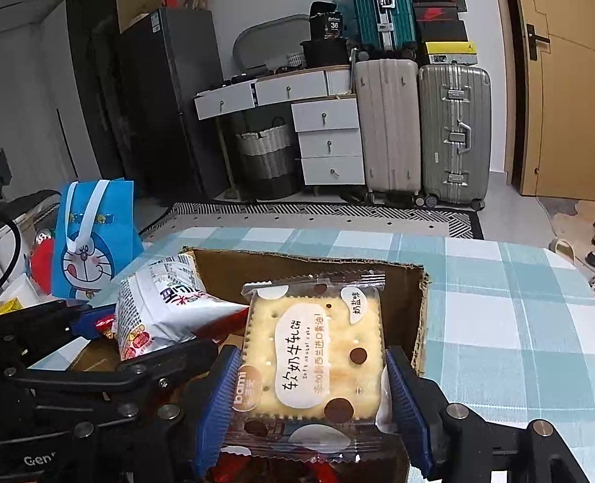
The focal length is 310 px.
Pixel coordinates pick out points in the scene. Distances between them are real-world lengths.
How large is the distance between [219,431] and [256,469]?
157 mm

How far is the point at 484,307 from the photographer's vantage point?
0.956ft

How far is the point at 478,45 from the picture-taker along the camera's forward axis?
4.433 ft

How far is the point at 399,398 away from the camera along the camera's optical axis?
88mm

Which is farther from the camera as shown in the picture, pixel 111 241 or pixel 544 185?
pixel 544 185

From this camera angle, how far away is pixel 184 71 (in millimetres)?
1865

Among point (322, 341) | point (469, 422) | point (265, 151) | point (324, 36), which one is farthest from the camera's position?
point (265, 151)

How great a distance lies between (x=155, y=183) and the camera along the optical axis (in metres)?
2.464

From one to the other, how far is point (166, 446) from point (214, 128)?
2384 millimetres

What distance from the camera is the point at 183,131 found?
2.005 meters

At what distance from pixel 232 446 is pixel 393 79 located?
1505 millimetres

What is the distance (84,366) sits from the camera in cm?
17.2

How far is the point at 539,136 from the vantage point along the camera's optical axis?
1416 mm

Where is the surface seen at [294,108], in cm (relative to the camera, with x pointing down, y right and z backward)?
(-73.8, -2.4, -157.7)

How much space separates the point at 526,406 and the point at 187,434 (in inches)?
10.54

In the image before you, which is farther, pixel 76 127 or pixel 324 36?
pixel 76 127

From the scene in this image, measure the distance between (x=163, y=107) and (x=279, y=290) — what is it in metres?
2.334

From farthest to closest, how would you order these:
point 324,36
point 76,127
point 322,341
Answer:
1. point 76,127
2. point 324,36
3. point 322,341

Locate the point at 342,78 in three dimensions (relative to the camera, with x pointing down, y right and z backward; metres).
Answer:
(-0.834, 0.216, -1.388)

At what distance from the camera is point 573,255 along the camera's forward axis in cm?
101.0

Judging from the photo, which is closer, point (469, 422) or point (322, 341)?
point (469, 422)

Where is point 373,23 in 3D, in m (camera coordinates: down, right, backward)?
(-1.003, 0.322, -1.098)

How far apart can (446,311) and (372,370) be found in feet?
0.786
